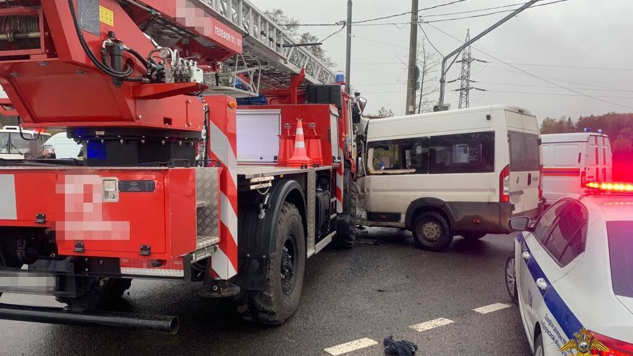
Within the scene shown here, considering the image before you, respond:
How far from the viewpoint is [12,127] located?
1288 cm

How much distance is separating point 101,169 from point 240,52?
2405 millimetres

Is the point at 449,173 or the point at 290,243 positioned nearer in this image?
the point at 290,243

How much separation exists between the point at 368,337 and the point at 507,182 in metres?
3.90

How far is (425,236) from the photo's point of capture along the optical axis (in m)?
7.46

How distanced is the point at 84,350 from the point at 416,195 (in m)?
5.53

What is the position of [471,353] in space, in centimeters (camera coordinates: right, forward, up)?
(134, 364, -153)

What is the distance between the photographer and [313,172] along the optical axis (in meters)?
5.38

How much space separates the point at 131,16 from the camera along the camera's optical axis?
3236 mm

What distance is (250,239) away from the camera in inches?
145

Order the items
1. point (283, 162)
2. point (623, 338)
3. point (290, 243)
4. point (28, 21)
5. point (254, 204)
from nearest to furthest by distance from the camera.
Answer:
point (623, 338) < point (28, 21) < point (254, 204) < point (290, 243) < point (283, 162)

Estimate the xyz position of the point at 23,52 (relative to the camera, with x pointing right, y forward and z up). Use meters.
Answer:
(-1.81, 2.58, 0.77)

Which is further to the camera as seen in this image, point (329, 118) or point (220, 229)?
point (329, 118)

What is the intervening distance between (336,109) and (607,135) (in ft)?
26.4

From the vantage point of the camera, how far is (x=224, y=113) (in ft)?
11.1

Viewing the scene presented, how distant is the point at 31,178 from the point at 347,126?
5615mm

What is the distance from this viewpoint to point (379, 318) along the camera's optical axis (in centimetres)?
441

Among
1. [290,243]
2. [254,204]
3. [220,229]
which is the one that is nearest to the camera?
[220,229]

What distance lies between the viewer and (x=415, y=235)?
7.56 m

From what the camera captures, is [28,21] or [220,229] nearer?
[28,21]

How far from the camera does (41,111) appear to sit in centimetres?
314

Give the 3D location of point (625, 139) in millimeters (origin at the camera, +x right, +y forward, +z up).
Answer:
(11366, 15406, 1397)

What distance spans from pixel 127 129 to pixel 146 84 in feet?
1.40
